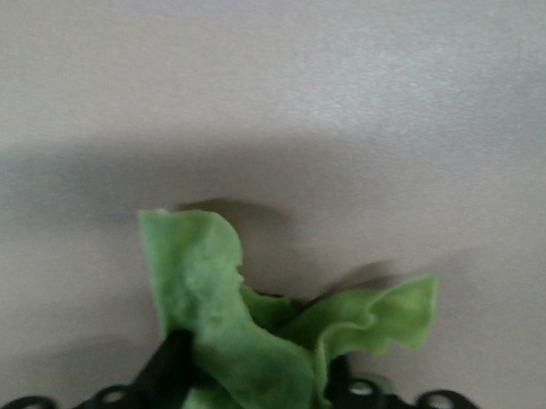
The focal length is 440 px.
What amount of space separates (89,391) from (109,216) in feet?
0.214

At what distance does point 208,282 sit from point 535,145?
11.5 cm

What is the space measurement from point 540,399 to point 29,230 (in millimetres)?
189

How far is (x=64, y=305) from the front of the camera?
0.504ft

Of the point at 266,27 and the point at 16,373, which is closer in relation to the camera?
the point at 266,27

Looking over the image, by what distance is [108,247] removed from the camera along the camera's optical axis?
5.91 inches

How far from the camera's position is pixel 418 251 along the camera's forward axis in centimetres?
14.7

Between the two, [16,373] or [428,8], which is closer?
[428,8]

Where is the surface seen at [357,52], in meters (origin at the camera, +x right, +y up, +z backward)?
(0.027, 0.049, -0.138)

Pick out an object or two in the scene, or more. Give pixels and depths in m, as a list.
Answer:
- lettuce (258, 352): 0.129 m

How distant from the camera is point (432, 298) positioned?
0.461ft

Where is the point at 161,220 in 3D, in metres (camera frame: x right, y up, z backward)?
(-0.033, -0.005, -0.131)

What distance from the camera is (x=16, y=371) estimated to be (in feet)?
0.518

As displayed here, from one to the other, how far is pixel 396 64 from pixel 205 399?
0.122 metres

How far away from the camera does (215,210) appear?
0.147m

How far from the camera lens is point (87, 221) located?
149 millimetres

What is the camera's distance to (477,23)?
13.6cm
